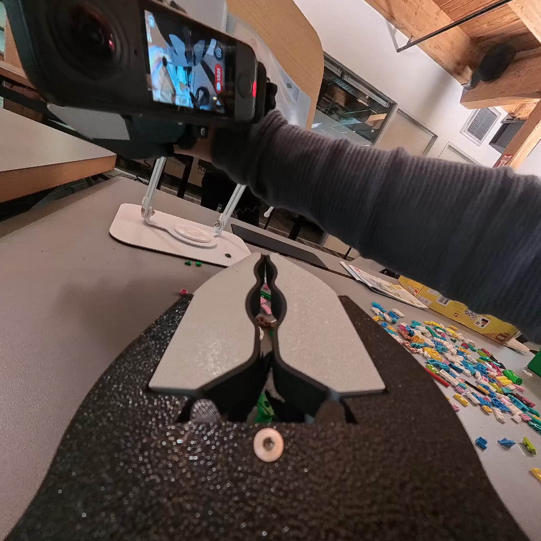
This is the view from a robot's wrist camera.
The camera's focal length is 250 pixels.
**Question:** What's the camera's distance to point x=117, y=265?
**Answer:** 264 millimetres

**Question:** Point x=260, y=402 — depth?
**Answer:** 183 millimetres

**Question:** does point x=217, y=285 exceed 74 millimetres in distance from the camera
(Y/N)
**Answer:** Y

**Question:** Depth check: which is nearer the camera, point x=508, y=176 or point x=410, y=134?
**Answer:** Point x=508, y=176

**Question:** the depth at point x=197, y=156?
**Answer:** 221 millimetres

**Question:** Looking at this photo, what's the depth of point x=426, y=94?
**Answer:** 3811 millimetres

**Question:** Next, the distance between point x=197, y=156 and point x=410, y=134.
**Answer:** 4988 millimetres

